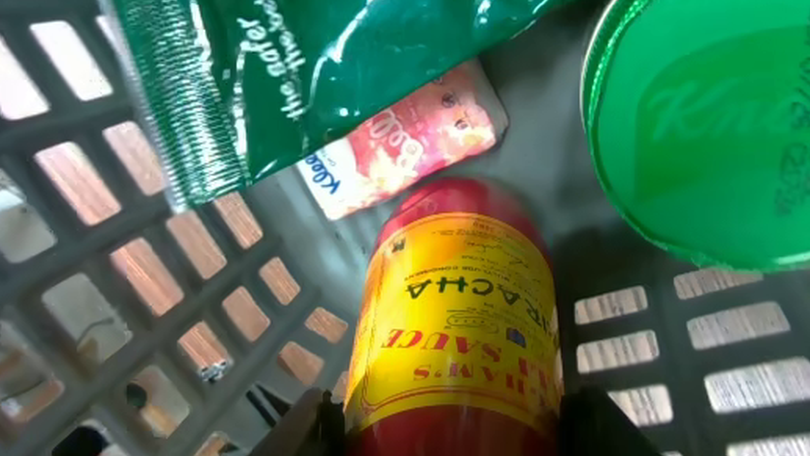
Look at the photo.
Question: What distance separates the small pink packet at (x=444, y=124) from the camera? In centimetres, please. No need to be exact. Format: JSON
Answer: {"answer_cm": 16}

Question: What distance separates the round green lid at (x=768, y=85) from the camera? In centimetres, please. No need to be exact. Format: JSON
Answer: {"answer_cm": 9}

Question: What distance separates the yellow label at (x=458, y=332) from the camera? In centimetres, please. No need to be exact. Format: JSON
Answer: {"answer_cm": 10}

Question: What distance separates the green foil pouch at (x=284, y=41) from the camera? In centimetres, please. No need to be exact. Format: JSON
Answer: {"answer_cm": 13}

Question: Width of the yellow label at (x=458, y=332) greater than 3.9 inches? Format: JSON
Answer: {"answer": false}

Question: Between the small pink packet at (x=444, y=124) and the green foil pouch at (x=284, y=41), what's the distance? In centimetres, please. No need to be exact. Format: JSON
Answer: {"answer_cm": 6}

